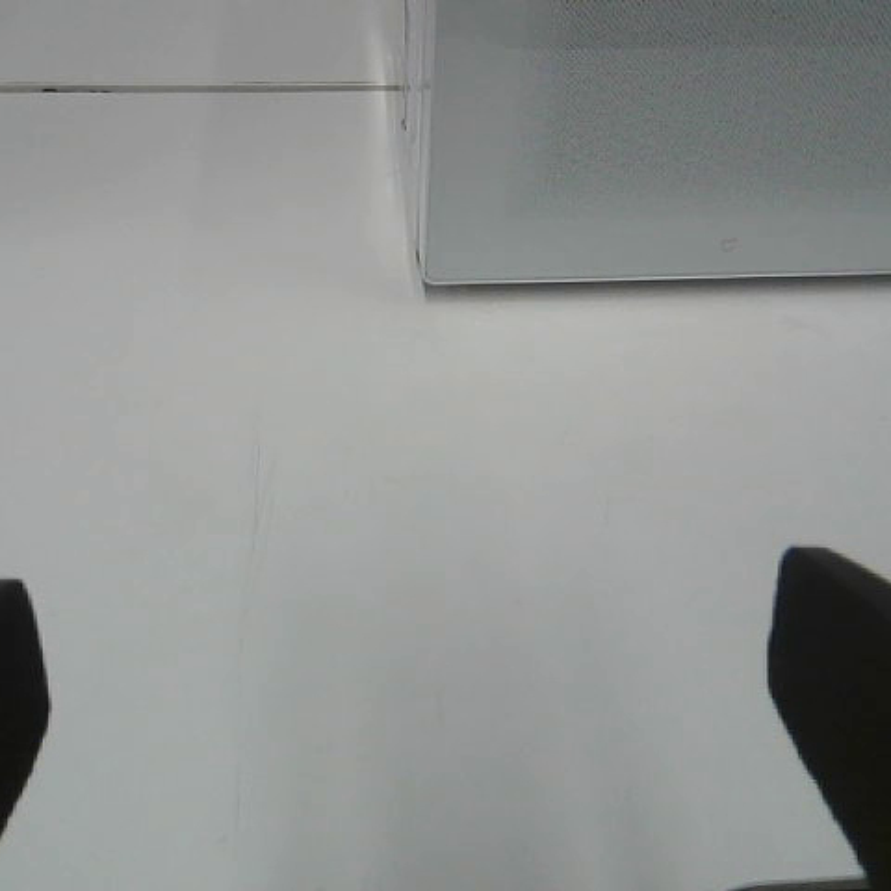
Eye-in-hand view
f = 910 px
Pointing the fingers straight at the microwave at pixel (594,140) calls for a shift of 10 cm right and 3 cm up.
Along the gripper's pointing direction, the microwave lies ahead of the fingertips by 39 cm.
